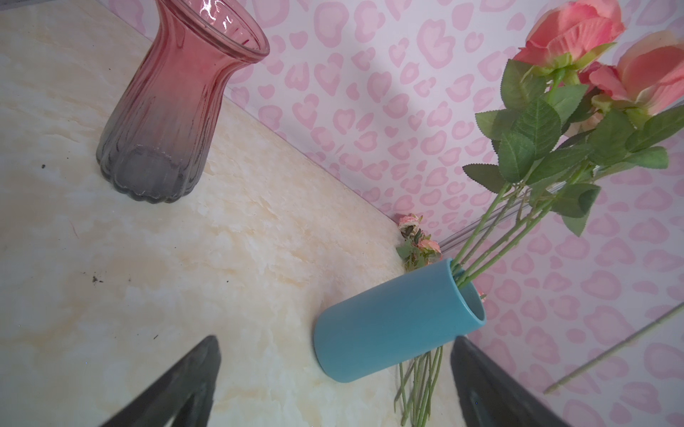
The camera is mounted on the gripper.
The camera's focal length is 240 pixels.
Question: Would a robot be mistaken if it reported that the blue vase near (388, 325) appears right of the coral roses near (570, 33) in the camera image?
Answer: yes

Question: From the camera's viewpoint, on which side of the coral roses near (570, 33) is the blue vase near (388, 325) not located: left or right?
Answer: right

